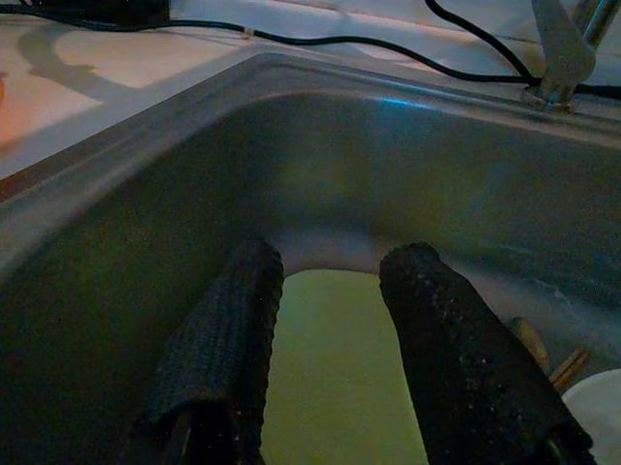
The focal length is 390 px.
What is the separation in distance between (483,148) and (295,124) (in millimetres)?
158

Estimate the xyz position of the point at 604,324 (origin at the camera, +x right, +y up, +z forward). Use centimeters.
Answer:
(26.8, -8.8, 34.8)

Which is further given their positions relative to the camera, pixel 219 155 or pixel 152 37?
pixel 152 37

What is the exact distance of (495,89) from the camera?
1.147 ft

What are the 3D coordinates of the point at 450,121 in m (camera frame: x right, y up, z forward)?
(0.115, 0.087, 0.316)

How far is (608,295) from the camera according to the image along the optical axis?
0.35m

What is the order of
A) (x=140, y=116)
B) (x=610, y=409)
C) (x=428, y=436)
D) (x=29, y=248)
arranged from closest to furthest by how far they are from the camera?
(x=428, y=436), (x=29, y=248), (x=140, y=116), (x=610, y=409)

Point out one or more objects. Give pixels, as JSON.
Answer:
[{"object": "green plate", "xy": [334, 379]}]

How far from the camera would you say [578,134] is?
0.987 feet

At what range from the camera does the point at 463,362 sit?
62mm

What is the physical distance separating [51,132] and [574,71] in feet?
1.15

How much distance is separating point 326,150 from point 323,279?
0.12 meters

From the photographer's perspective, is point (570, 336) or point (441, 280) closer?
point (441, 280)

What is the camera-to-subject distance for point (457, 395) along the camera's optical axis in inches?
2.45

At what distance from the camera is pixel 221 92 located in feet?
0.94

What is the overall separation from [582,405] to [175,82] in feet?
1.27

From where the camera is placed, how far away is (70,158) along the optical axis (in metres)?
0.19

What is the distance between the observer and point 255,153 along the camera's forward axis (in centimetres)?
29.1
